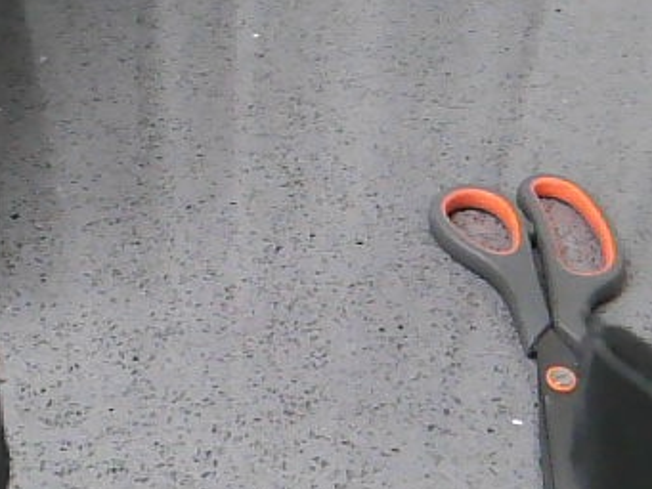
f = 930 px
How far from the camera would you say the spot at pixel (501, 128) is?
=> 47.2cm
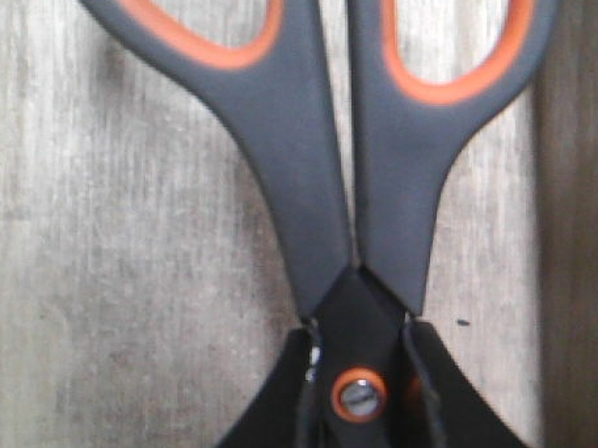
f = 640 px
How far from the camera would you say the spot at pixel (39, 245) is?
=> 14.5cm
